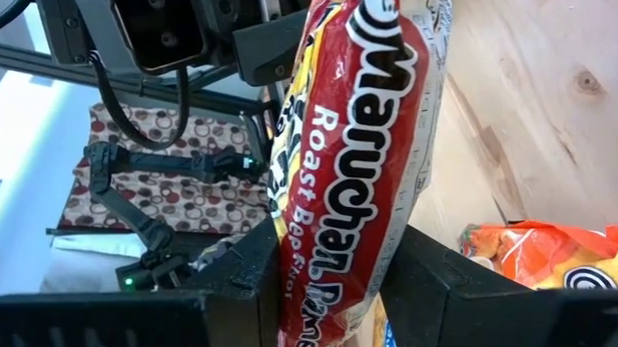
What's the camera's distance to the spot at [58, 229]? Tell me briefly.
That's 235.6 cm.

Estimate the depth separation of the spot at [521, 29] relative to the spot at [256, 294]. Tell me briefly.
Something like 17.4 cm.

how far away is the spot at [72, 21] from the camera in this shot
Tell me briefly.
Depth: 18.2 cm.

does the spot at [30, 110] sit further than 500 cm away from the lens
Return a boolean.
False

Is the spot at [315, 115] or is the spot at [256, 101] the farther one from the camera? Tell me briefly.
I think the spot at [256, 101].

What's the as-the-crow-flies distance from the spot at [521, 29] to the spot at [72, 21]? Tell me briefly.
Roughly 29.4 cm.

